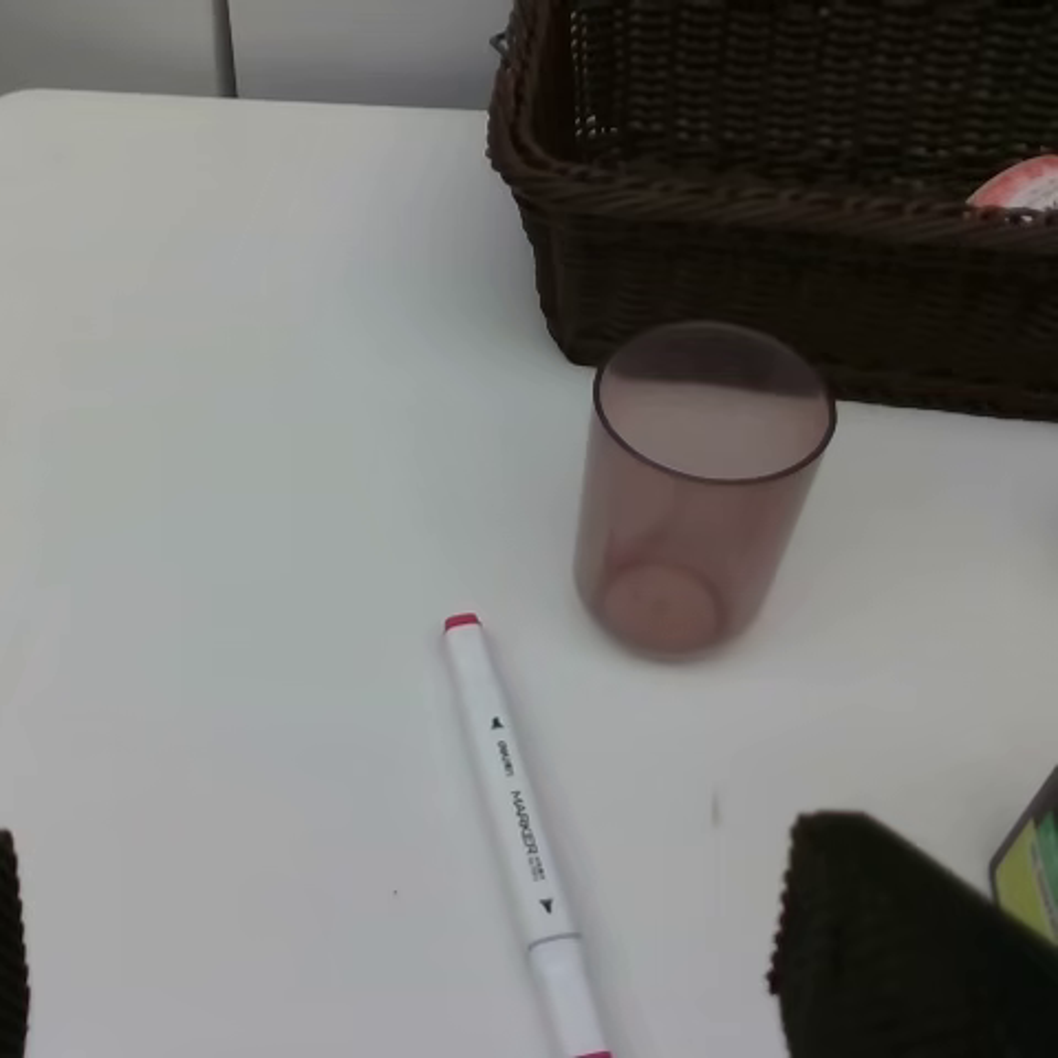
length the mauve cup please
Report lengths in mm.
About 101 millimetres.
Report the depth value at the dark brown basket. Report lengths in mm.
About 412 millimetres.
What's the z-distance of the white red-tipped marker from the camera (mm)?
About 359 millimetres.
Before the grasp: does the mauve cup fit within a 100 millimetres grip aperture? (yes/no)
Yes.
